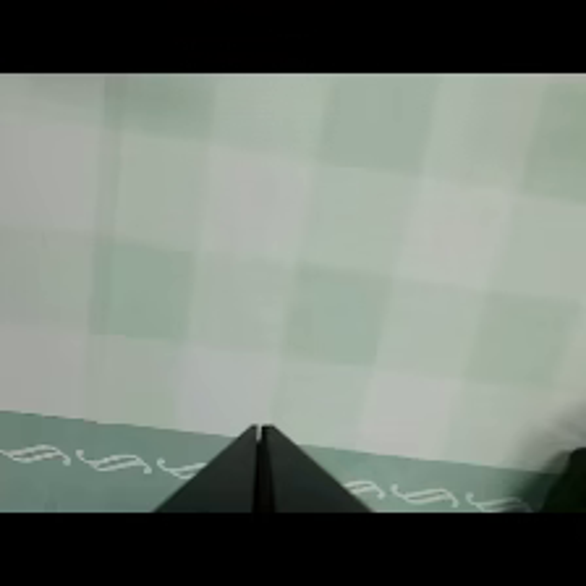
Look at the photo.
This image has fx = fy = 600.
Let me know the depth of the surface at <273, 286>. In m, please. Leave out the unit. 0.256
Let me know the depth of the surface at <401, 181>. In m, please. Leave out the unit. 0.243
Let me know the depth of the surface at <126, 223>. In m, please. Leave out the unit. 0.243
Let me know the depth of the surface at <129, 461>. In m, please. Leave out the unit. 0.280
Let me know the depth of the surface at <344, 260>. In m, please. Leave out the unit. 0.253
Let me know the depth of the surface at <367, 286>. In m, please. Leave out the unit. 0.258
